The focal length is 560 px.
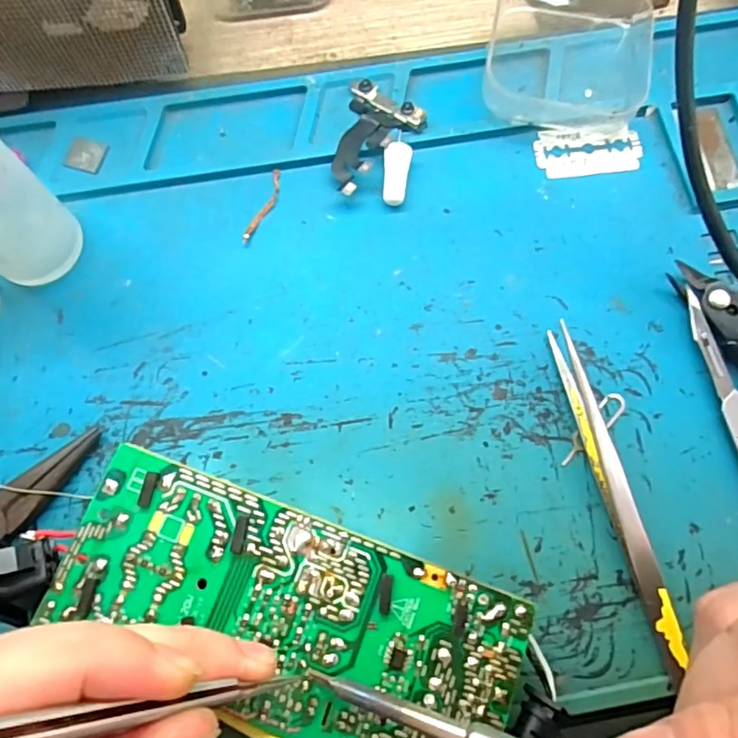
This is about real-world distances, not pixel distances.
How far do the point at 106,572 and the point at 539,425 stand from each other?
5.76 inches

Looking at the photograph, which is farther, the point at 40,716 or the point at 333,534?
the point at 333,534

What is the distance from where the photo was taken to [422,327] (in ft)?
0.677

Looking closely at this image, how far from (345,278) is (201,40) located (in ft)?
0.444

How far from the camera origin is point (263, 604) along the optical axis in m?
0.159

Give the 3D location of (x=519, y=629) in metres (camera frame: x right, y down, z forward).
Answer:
(0.042, 0.073, 0.156)

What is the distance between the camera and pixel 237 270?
21.4 cm

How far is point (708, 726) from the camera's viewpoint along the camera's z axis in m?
0.101

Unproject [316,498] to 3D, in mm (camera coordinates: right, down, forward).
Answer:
(-18, 44, 190)

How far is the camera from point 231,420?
0.198 m

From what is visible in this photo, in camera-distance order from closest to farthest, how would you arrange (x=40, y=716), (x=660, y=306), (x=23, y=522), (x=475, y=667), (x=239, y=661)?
(x=40, y=716) < (x=239, y=661) < (x=475, y=667) < (x=23, y=522) < (x=660, y=306)

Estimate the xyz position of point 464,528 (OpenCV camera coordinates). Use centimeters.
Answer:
(3.2, 5.4, 18.7)

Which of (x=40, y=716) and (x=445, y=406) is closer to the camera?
(x=40, y=716)

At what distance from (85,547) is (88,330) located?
8.2 cm

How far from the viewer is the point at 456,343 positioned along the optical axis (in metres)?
0.204

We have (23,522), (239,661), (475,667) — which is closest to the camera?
(239,661)

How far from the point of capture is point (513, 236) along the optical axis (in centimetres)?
21.6

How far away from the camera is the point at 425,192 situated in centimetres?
22.1

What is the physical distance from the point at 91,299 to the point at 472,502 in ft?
0.520

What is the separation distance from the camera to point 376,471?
19.3 cm

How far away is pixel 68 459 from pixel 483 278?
161 millimetres

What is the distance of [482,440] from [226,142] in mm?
157
